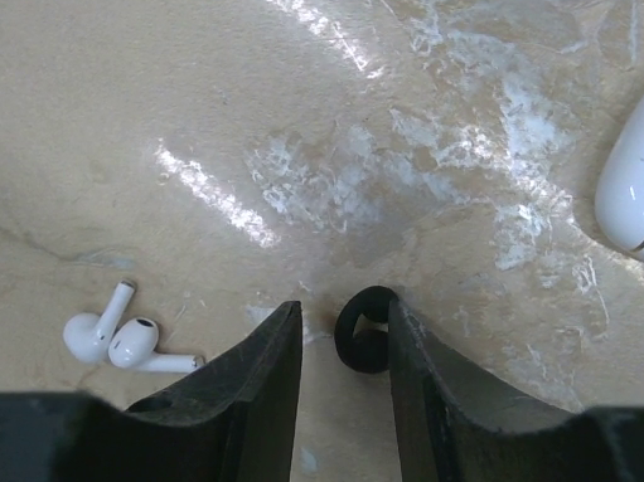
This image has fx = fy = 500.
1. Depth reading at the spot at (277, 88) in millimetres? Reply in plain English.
Roughly 162 mm.
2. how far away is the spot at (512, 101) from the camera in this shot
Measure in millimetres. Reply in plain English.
That's 145 mm.
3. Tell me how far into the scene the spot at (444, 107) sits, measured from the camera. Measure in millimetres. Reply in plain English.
About 150 mm from the camera.
